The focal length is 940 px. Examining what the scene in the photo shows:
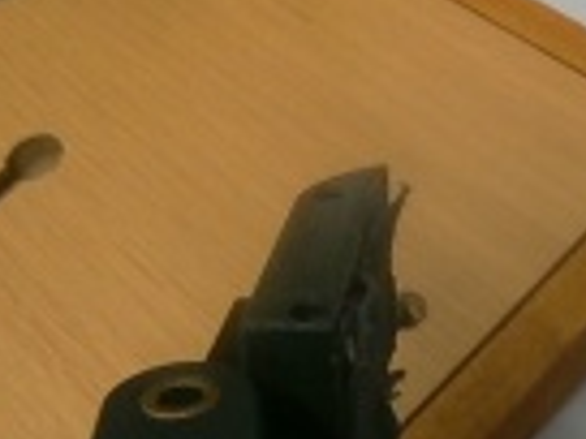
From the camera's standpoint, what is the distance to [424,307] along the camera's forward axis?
0.420ft

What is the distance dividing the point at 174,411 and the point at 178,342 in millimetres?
62

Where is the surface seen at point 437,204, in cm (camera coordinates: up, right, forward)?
(0.2, 2.2, 13.7)

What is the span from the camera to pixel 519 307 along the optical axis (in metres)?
0.125

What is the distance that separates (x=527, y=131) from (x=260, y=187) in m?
0.042

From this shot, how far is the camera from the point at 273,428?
0.075 m

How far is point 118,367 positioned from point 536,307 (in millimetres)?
58

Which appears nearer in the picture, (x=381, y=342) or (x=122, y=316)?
(x=381, y=342)

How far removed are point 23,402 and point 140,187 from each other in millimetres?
37

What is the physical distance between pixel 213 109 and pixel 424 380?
6.1cm

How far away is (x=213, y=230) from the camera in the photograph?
0.143m

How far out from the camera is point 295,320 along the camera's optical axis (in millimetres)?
75

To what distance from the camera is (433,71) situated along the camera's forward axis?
0.153m

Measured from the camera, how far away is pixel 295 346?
0.242 ft

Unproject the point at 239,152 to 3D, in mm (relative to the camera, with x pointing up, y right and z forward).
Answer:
(11, -8, 151)

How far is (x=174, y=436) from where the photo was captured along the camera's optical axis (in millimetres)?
68

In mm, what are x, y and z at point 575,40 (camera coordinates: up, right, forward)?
(30, 47, 150)

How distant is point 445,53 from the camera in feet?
0.507

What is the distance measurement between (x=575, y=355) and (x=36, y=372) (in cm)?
7.4
